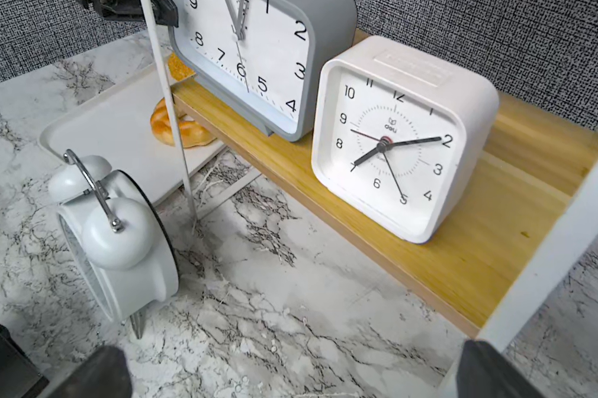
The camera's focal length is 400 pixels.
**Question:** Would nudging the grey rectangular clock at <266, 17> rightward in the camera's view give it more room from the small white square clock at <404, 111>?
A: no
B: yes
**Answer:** A

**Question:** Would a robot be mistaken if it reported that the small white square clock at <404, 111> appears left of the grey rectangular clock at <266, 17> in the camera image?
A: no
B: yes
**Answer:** B

